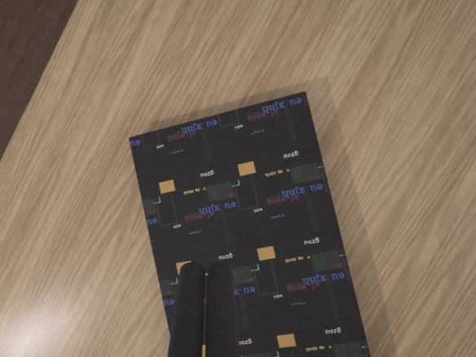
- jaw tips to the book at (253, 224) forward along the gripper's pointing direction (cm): 9.4
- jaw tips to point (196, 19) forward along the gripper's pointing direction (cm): 18.8
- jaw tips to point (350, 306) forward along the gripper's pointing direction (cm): 5.8
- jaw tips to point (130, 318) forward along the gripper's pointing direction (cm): 8.8
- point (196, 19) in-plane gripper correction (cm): left by 1.2, then up by 11.5
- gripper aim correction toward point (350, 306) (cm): right by 10.9, then down by 8.9
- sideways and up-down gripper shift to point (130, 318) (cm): left by 7.4, then down by 13.9
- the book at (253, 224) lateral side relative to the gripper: right
